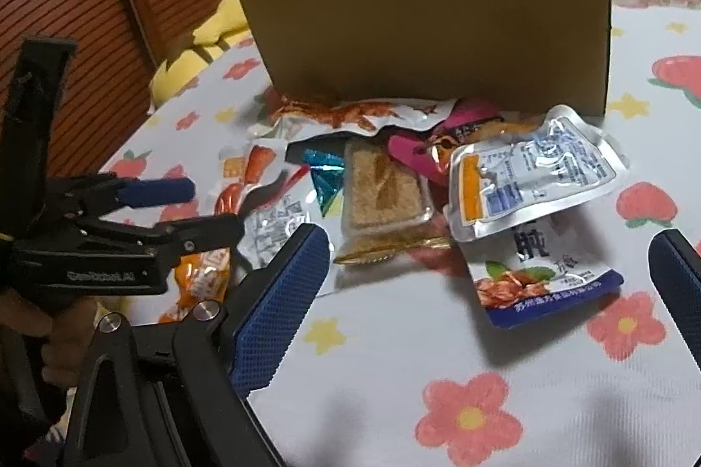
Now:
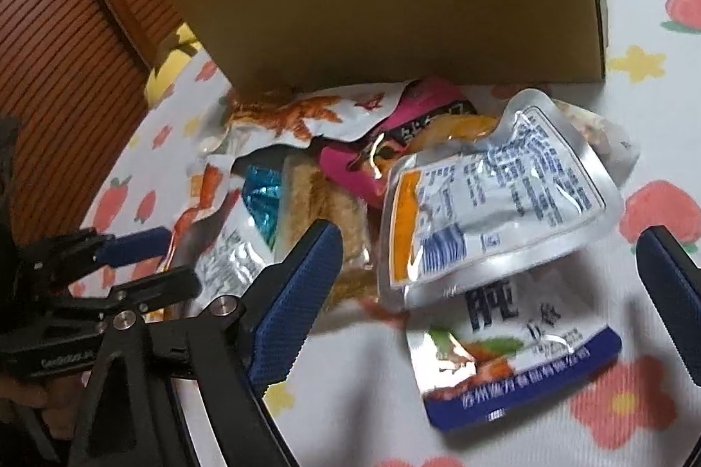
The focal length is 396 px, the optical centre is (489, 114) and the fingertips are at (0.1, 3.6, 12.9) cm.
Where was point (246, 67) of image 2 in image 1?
[293, 70]
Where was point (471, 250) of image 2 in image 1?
[526, 199]
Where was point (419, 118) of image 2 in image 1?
[468, 124]
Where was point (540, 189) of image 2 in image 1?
[573, 164]
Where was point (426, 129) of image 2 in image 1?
[476, 131]
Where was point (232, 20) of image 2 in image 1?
[288, 30]
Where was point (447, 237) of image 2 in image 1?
[507, 192]
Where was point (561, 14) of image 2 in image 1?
[581, 61]
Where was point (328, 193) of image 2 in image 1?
[392, 171]
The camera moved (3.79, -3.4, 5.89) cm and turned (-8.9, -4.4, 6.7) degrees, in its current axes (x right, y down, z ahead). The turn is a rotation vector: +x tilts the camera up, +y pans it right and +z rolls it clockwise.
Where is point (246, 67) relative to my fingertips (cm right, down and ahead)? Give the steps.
Match in image 1: (293, 70)
Lens distortion: too large to triangulate
Estimated depth ≈ 26.7 cm
Right of the camera ≈ -19.1 cm
Down from the camera ≈ -3.7 cm
Offset = (right, down, depth) − fingertips = (-19.1, -3.7, 26.7) − (0.1, 3.6, 12.9) = (-19.2, -7.3, 13.8) cm
Between the fingers? no
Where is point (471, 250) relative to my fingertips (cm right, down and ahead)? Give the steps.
Match in image 1: (526, 199)
Lens distortion: small
With the camera's turn undone = (526, 199) rotated by (8.9, 4.4, -6.7) degrees = (562, 130)
Disparity in y = 130 − 250 = -120 px
Pixels from centre = 130 − 114 = 16 px
Depth = (focal length × move down − pixels from centre × move ahead) / disparity = (396 × (-3.4) − 16 × 5.89) / (-120) = (-1346.4 − 94.24) / (-120) = -1440.64 / (-120) = 12.0 cm
Right of the camera ≈ -0.6 cm
Down from the camera ≈ 4.3 cm
Offset = (right, down, depth) − fingertips = (-0.6, 4.3, 12.0) − (0.1, 3.6, 12.9) = (-0.7, 0.7, -0.9) cm
Between the fingers? yes
